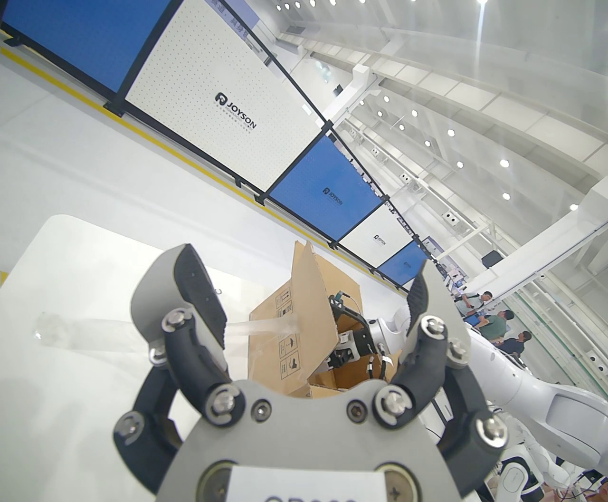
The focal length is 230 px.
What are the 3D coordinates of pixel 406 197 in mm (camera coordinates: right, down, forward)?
(3808, -2100, 8808)

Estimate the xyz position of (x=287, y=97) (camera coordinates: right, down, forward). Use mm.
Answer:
(-198, -1406, 2021)

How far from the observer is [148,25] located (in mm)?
1423

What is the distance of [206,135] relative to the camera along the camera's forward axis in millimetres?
2059

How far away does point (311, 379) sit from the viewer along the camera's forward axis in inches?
23.14

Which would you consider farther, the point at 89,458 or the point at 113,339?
the point at 113,339

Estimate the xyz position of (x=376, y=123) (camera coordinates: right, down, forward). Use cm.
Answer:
(275.2, -527.4, 917.5)

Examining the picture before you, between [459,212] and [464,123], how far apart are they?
3.163 metres

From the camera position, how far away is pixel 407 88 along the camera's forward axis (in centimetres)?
843.0

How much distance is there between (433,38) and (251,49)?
867.4 cm

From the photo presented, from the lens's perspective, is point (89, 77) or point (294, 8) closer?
point (89, 77)

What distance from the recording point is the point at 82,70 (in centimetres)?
147.7

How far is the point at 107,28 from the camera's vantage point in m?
1.357

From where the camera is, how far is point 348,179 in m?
2.873

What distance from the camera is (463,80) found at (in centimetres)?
714.9

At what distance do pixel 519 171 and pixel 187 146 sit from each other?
9611mm

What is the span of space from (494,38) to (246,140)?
832.4cm

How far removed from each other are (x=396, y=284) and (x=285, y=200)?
3750 mm

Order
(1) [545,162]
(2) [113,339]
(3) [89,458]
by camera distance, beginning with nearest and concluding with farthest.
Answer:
(3) [89,458]
(2) [113,339]
(1) [545,162]

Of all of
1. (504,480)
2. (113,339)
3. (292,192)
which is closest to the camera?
(113,339)

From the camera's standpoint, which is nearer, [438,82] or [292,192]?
[292,192]

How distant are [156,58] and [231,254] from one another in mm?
1566

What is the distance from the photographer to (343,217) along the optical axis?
3324 millimetres
